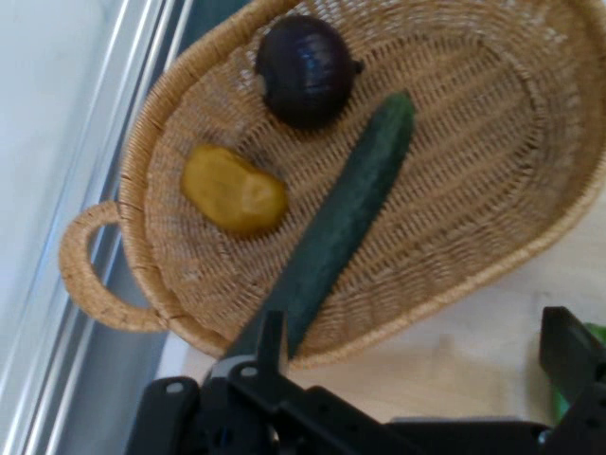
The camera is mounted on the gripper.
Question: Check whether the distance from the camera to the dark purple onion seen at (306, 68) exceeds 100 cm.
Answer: nope

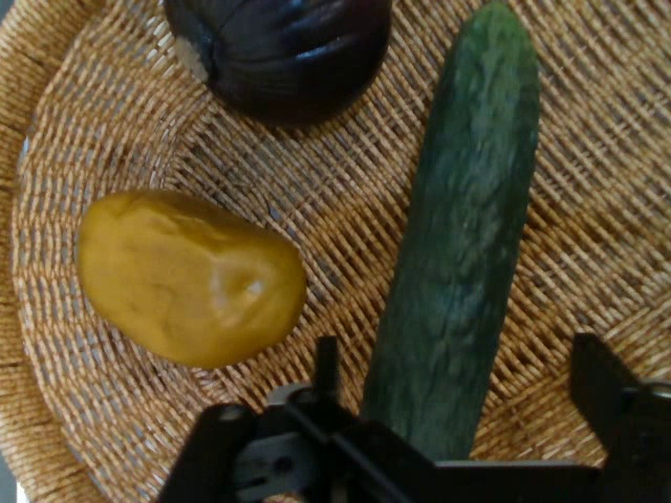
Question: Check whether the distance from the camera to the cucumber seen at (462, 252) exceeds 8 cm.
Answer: yep

